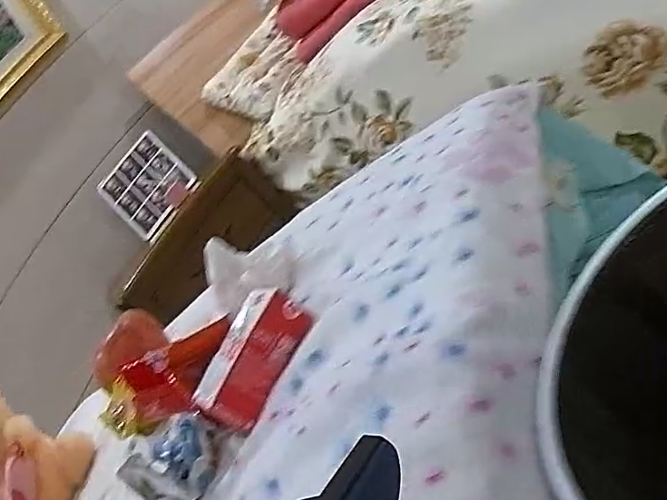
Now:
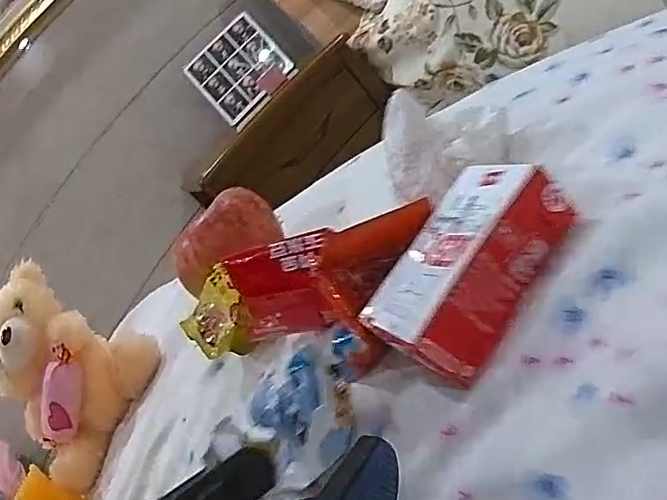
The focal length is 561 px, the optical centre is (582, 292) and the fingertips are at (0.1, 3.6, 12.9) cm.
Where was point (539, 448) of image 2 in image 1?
[270, 464]
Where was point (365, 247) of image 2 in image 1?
[196, 351]
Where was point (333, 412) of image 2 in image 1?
[209, 459]
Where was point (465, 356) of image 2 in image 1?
[246, 415]
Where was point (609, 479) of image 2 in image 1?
[294, 477]
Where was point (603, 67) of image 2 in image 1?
[360, 195]
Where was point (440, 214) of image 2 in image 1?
[235, 325]
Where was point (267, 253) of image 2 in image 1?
[144, 360]
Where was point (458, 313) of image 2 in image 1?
[237, 390]
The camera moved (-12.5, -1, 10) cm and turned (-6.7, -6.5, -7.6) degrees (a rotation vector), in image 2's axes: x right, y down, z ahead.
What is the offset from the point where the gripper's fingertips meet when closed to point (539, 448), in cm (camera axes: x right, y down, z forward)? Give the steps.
Match in image 1: (270, 464)
Lens distortion: too large to triangulate
Depth ~ 16.9 cm
Right of the camera = (x - centre x) * depth / focal length = (539 - 582) * 16.9 / 561 = -1.3 cm
Down from the camera = (y - centre y) * depth / focal length = (448 - 292) * 16.9 / 561 = 4.7 cm
From the fingertips = (right, down, depth) - fingertips = (-1.3, 4.7, 16.9) - (0.1, 3.6, 12.9) = (-1.4, 1.1, 4.0) cm
Is that point where the fingertips would close? no
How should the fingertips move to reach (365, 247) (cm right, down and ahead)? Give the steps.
Match in image 1: (196, 351)
Lens distortion: too large to triangulate
Depth ~ 22.2 cm
Right of the camera ~ -9.1 cm
Down from the camera ~ -1.9 cm
From the fingertips = (right, down, depth) - fingertips = (-9.1, -1.9, 22.2) - (0.1, 3.6, 12.9) = (-9.2, -5.5, 9.3) cm
Is that point where the fingertips would close? no
